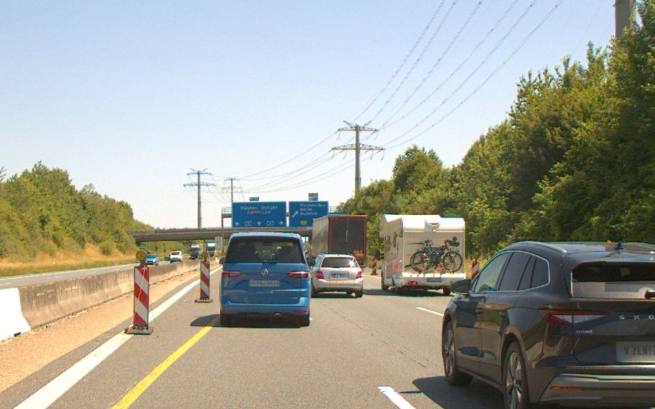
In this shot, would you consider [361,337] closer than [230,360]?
No

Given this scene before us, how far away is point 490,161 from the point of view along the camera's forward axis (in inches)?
3076

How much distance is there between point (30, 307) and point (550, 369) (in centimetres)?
1380

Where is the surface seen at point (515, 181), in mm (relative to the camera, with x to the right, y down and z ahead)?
(12274, -1422, 69095)

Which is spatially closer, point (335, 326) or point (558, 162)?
point (335, 326)

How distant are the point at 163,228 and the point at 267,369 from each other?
21.0 ft

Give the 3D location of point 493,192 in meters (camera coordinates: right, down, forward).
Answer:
(11.78, -0.80, 74.94)

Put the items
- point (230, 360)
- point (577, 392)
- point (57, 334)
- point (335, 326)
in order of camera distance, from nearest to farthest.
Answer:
point (577, 392) < point (230, 360) < point (57, 334) < point (335, 326)

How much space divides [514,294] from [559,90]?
67.7m

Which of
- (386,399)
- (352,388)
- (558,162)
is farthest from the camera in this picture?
(558,162)

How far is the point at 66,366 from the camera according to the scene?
43.6 feet

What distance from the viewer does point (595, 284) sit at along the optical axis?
8702 millimetres

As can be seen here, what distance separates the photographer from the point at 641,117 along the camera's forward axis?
49496 millimetres

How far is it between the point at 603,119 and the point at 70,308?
41420 mm

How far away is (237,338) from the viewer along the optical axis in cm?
1803

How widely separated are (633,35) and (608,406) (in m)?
45.9

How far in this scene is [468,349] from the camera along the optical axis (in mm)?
11423

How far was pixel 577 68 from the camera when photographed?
74.1 metres

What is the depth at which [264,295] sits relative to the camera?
20.8 meters

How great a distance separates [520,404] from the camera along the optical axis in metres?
9.43

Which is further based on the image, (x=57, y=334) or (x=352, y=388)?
(x=57, y=334)

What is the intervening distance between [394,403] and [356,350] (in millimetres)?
5569

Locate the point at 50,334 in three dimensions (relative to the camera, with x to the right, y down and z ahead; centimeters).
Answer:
(-500, 224, 1854)
